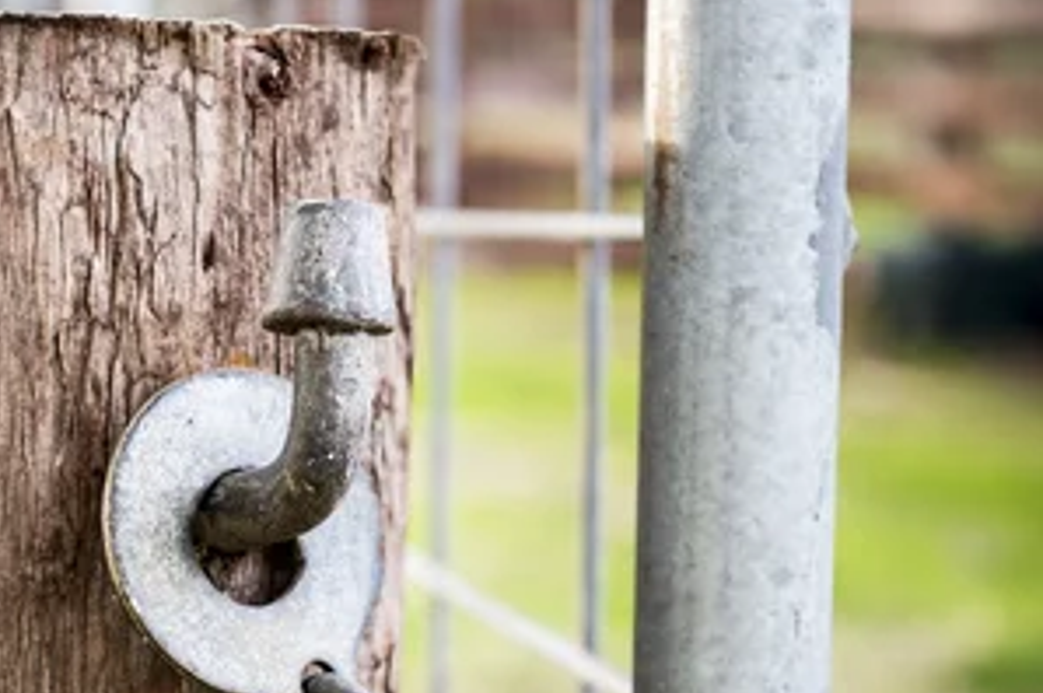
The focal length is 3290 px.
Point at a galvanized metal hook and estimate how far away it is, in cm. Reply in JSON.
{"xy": [323, 376], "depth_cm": 52.8}
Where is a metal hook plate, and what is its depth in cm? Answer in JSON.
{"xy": [176, 561], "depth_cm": 54.8}
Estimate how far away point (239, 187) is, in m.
0.557
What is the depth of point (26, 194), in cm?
54.9
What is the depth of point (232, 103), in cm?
55.6
